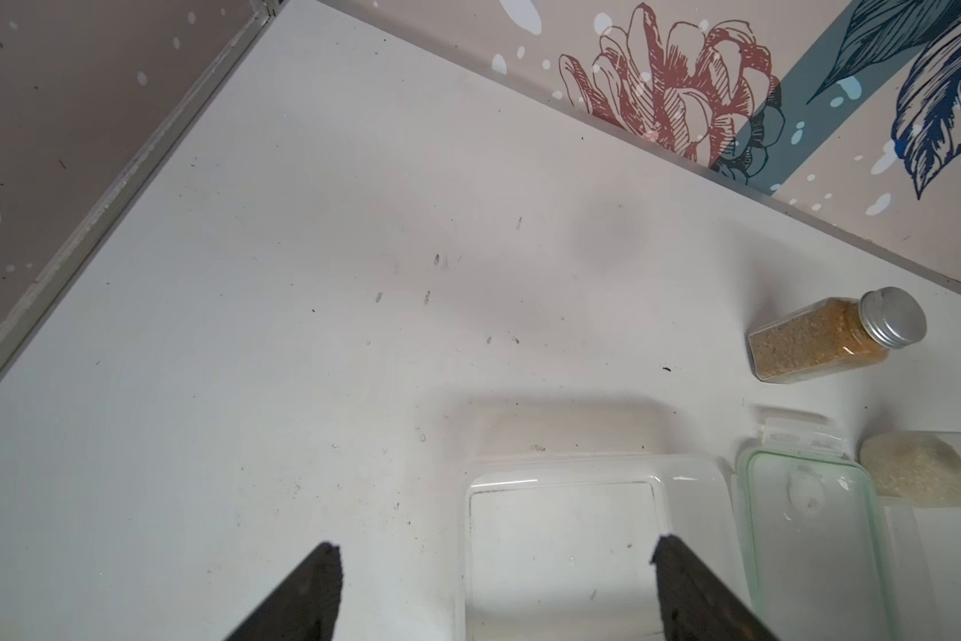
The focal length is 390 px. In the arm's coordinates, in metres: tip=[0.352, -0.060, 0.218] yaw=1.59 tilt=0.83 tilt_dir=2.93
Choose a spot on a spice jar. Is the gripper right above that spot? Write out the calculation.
Spice jar: at (837, 335)
Where the gripper would land: (427, 505)
Offset right in the image ≈ 0.309 m
Offset up in the image ≈ 0.114 m
Image right, in the arm's axes = (cos(yaw), sin(yaw)) = (cos(1.59), sin(1.59)) = (-0.019, 1.000)
Image up, in the arm's axes = (-sin(yaw), cos(yaw)) = (-1.000, -0.019)
Move = offset right × image right + offset up × image up = 0.309 × (-0.019, 1.000) + 0.114 × (-1.000, -0.019) = (-0.120, 0.307) m
New position = tip + move = (0.352, -0.060) + (-0.120, 0.307) = (0.232, 0.247) m
Distance to move = √((-0.120)² + 0.307²) = 0.330 m
Lined up (within 0.02 m)? 0.330 ≥ 0.02, so no
